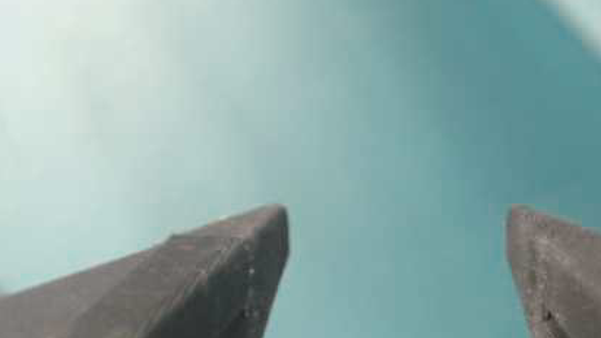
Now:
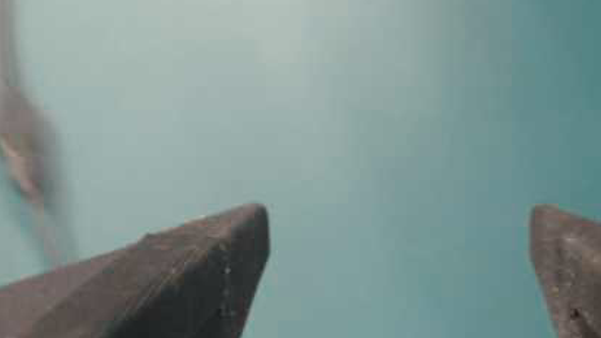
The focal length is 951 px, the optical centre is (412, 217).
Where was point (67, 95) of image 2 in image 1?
[22, 269]
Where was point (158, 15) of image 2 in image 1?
[89, 161]
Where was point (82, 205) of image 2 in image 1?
out of view
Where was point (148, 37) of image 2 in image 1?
[85, 187]
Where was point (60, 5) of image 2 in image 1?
out of view
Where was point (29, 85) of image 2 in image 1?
out of view
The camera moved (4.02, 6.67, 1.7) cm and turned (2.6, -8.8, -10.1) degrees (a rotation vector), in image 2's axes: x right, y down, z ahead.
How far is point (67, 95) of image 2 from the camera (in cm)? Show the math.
In image 1: (22, 269)
Lens distortion: small
Without the rotation = (22, 269) rotated by (-2.6, 8.8, 10.1) degrees = (176, 255)
Parallax in y = 255 - 95 = 160 px
Pixels from centre = 255 - 217 = 38 px
Depth = (focal length * move down - pixels from centre * move ahead) / parallax = (951 * 6.67 - 38 * 1.7) / 160 = (6343.17 - 64.6) / 160 = 6278.57 / 160 = 39.2 cm
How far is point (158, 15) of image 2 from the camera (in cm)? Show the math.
In image 1: (89, 161)
Lens distortion: small
Without the rotation = (89, 161) rotated by (-2.6, 8.8, 10.1) degrees = (255, 164)
Parallax in y = 164 - 15 = 149 px
Pixels from centre = 164 - 217 = -53 px
Depth = (focal length * move down - pixels from centre * move ahead) / parallax = (951 * 6.67 - (-53) * 1.7) / 149 = (6343.17 - (-90.1)) / 149 = 6433.27 / 149 = 43.2 cm
